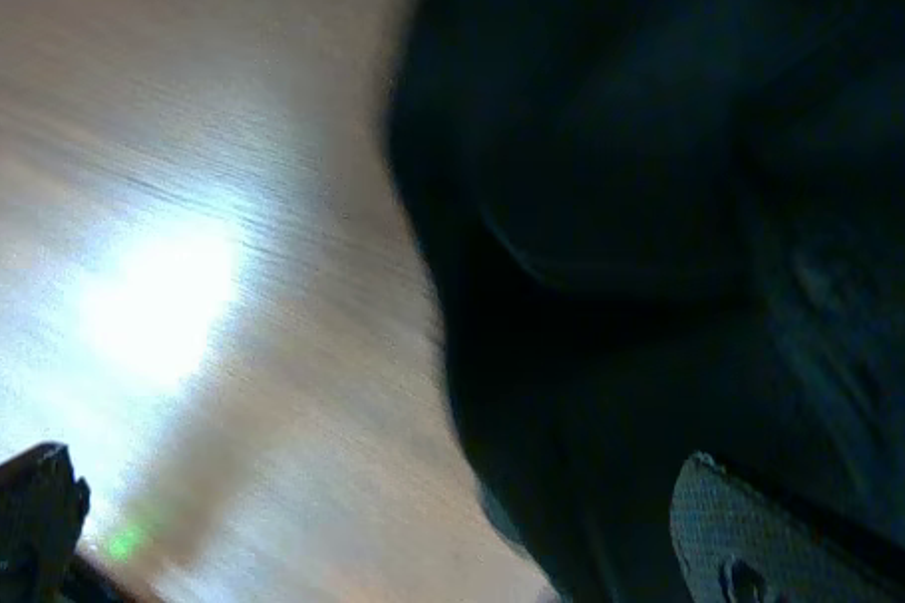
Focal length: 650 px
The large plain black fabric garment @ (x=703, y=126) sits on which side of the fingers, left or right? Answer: right
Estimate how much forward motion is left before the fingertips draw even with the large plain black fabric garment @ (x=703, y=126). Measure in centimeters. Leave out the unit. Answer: 11.6
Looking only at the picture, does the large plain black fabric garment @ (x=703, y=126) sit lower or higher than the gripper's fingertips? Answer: higher
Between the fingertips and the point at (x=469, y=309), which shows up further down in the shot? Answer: the fingertips
